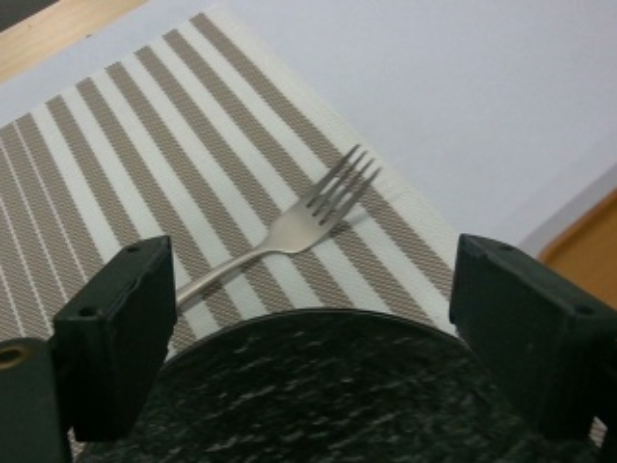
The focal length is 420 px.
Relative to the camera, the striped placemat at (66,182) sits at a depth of 23.9 cm.
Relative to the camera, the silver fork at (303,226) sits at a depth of 21.2 cm.
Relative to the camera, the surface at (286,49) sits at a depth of 27.2 cm.
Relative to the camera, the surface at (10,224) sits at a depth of 22.9 cm.
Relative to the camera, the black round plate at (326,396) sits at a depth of 16.8 cm.
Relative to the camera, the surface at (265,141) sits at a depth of 24.0 cm.
